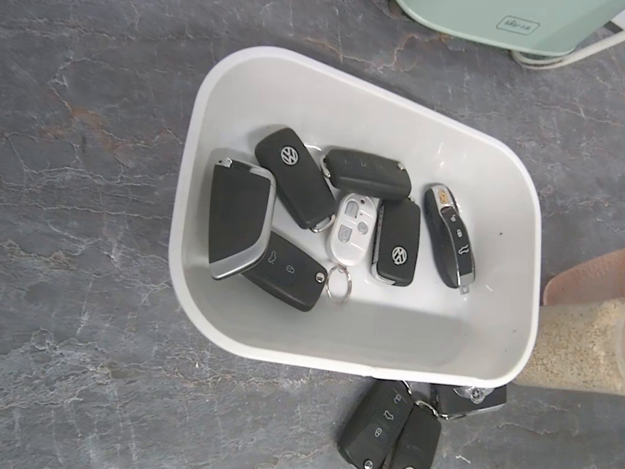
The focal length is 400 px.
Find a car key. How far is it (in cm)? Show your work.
Position in the image: (280, 152)
Edges: (278, 193), (319, 168)
Size in pixels = √((319 − 278)² + (193 − 168)²) = 48 px
Real size ≈ 3.4 cm
Distance = focal length × real size ÷ size in pixels = 400 × 3.4 ÷ 48 = 28.3 cm
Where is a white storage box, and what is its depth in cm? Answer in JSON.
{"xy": [420, 332], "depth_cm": 32.2}
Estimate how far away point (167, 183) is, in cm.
26.1
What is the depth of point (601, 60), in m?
0.455
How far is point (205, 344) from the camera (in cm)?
26.0
